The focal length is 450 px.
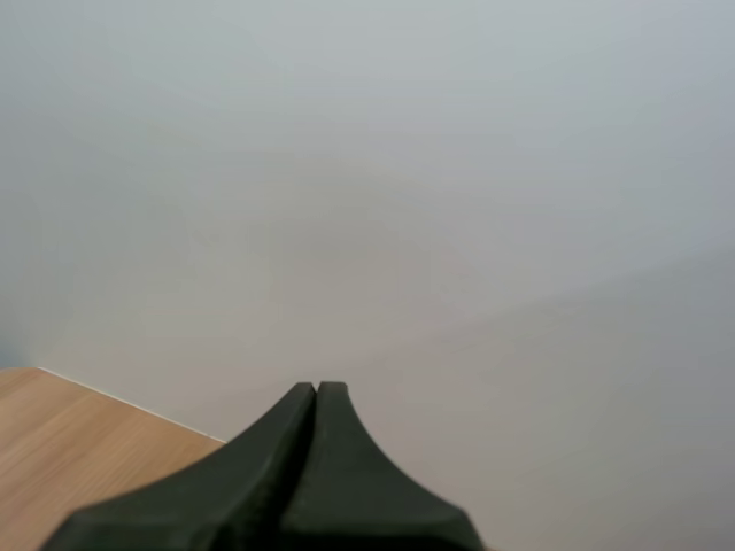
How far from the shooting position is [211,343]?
543 millimetres

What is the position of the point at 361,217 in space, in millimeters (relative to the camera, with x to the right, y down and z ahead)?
(-9, -58, 412)

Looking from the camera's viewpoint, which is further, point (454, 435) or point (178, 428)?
point (178, 428)

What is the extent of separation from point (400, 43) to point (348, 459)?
0.34 m

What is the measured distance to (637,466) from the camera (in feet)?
1.43

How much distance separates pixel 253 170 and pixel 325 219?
3.27 inches

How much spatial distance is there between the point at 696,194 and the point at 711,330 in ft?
0.38

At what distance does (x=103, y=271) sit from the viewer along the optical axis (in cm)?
54.6

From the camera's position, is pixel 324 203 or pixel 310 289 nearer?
pixel 324 203

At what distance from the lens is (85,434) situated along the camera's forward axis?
589mm

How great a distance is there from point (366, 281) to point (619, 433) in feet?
0.94

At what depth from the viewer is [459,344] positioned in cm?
44.0

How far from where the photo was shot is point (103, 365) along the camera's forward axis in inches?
24.73

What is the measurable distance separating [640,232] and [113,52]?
48.5 centimetres

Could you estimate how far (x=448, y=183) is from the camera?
1.235 ft

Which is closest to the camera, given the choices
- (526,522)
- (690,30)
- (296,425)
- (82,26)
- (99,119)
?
(296,425)

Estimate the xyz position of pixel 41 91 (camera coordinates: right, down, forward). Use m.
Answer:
(-0.334, -0.192, 0.448)

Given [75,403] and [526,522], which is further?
[75,403]

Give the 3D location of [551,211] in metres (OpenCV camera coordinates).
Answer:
(0.148, -0.056, 0.362)

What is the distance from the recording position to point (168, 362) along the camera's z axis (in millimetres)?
583

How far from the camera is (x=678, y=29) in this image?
0.953 feet

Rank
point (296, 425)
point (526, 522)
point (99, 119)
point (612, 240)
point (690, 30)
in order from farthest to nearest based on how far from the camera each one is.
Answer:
point (526, 522), point (99, 119), point (612, 240), point (690, 30), point (296, 425)

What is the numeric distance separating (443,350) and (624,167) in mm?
227
